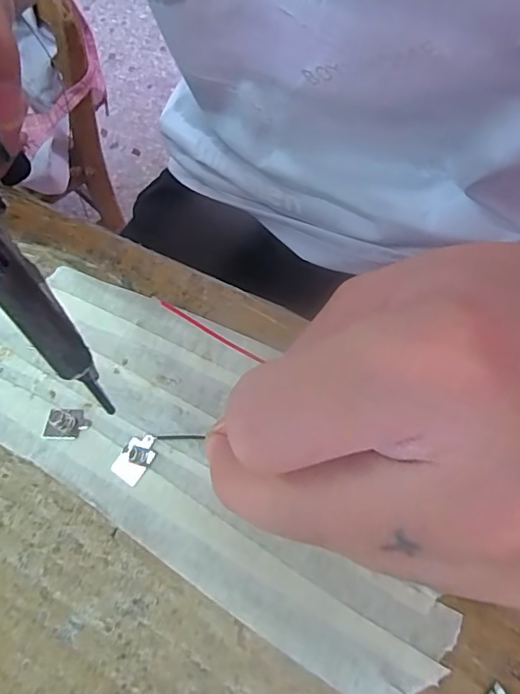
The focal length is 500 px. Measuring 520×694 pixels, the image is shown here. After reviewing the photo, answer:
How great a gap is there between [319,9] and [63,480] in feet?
0.721

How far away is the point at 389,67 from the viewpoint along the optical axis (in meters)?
0.224

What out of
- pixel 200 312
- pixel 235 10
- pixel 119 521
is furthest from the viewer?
pixel 235 10

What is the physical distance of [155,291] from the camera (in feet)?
0.620

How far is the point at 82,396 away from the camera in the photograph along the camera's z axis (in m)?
0.178

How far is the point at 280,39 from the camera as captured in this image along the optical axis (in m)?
0.241

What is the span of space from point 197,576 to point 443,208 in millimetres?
248

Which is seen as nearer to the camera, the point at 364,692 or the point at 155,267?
the point at 364,692

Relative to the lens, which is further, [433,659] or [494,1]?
[494,1]

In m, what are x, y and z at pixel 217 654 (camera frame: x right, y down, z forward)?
(-0.010, 0.077, 0.149)

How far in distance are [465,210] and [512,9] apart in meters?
0.136

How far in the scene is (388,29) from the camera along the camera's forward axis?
20.3 cm

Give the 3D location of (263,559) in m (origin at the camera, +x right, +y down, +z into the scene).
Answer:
(0.002, 0.057, 0.155)

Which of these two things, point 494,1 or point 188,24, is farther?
point 188,24

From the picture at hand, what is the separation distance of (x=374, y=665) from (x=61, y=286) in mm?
154

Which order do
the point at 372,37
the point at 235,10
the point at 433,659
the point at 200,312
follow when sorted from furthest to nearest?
the point at 235,10 → the point at 372,37 → the point at 200,312 → the point at 433,659

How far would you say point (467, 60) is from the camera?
207mm

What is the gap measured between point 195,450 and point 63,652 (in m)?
0.059

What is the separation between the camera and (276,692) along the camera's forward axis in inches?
5.73

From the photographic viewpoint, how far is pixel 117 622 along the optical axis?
15.4cm

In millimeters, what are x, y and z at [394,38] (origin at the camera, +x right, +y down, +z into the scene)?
(62, -142, 206)

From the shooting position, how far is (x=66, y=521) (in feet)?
0.540

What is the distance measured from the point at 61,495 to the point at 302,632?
8.0 centimetres
